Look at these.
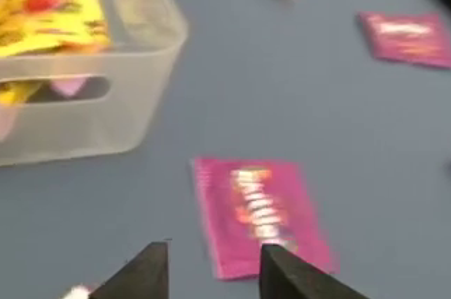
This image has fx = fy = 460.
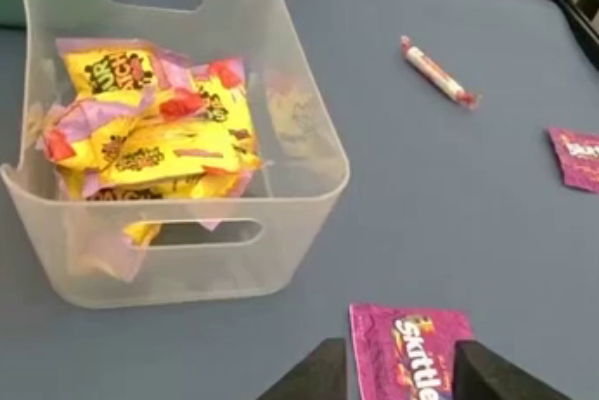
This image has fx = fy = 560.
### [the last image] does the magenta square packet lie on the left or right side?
right

